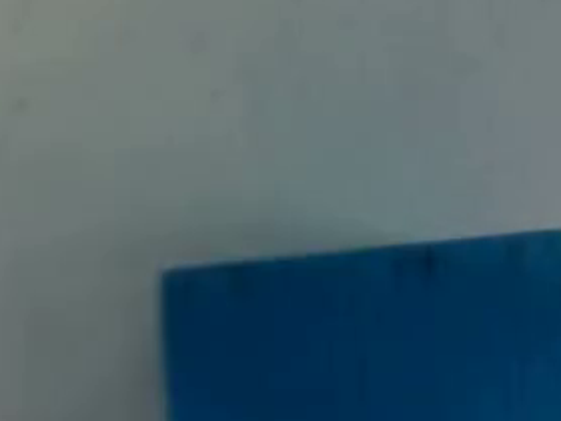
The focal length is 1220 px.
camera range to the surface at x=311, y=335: 13.6 centimetres.
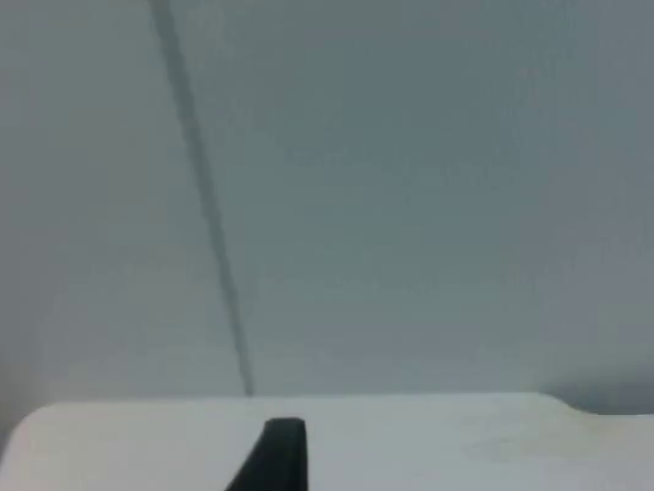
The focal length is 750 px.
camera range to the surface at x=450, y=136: 52.6 centimetres.
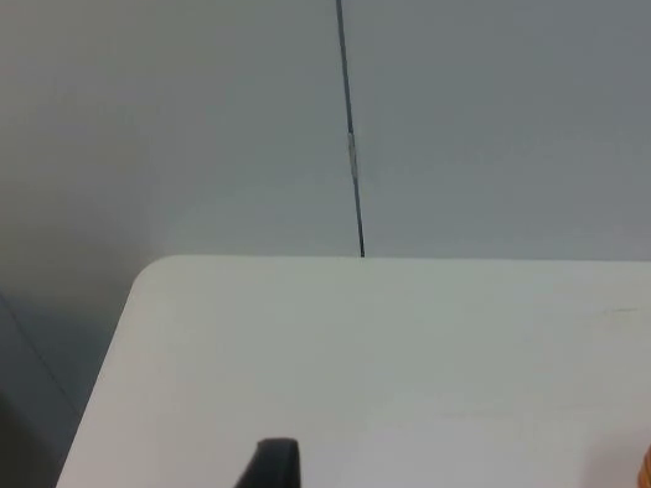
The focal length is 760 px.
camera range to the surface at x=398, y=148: 61.3 centimetres.
